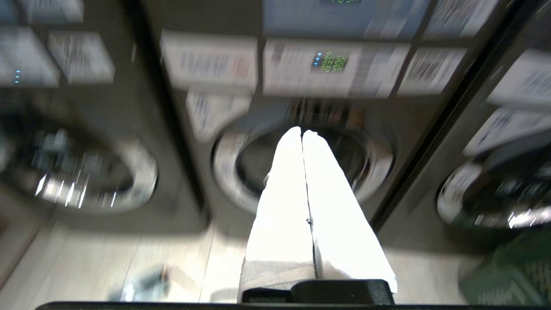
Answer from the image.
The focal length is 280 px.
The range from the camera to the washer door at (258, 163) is 83.9 cm.
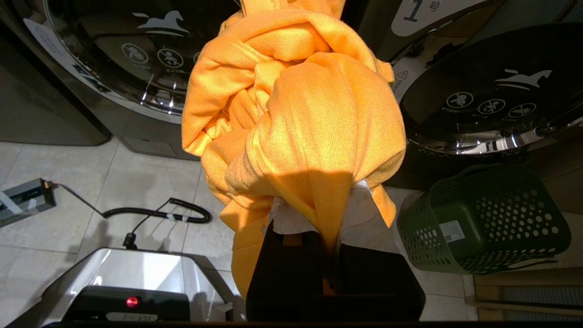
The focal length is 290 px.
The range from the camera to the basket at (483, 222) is 109.8 cm.
